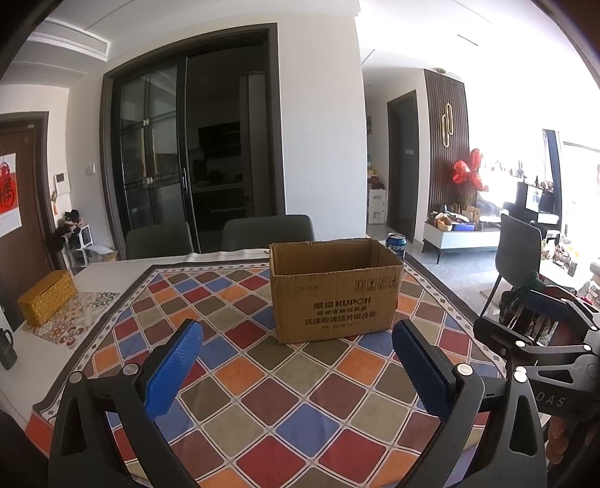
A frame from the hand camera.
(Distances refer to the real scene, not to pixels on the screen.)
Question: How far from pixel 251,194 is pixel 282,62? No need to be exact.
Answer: 42 in.

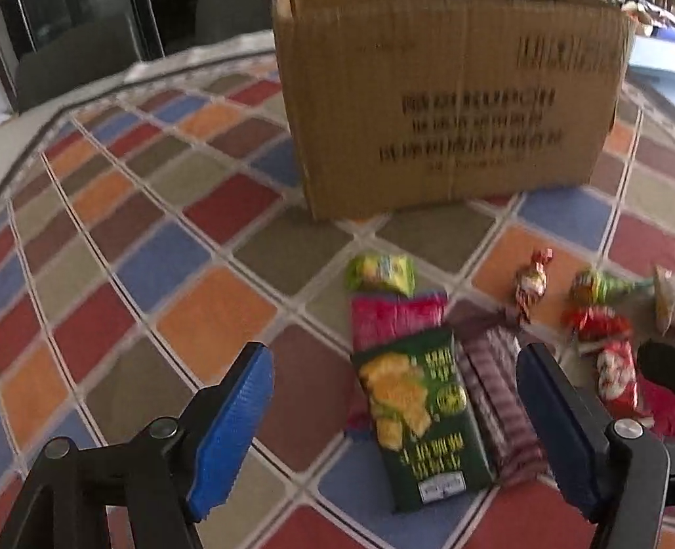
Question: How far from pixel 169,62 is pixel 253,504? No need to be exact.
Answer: 28 in.

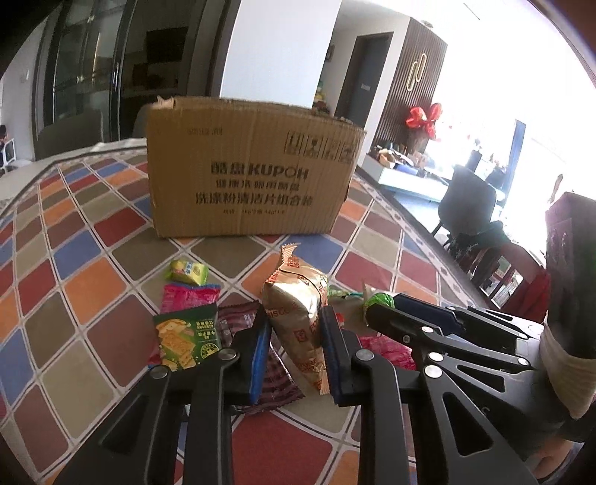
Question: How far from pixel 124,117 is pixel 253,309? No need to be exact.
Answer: 144 in.

